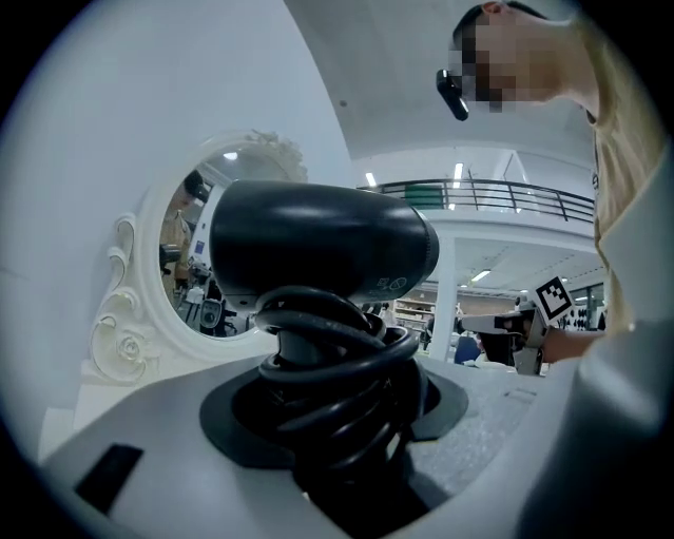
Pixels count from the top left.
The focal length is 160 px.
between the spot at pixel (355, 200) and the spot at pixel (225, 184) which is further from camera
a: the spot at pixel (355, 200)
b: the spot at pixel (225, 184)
b
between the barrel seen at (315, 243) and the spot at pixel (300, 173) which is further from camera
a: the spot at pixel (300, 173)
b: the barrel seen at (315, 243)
a
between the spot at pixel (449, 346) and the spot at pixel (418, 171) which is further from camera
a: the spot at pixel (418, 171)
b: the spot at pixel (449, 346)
a
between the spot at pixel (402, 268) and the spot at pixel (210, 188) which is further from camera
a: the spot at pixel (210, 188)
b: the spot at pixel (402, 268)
a
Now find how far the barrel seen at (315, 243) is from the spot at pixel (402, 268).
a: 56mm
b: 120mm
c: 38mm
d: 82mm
a
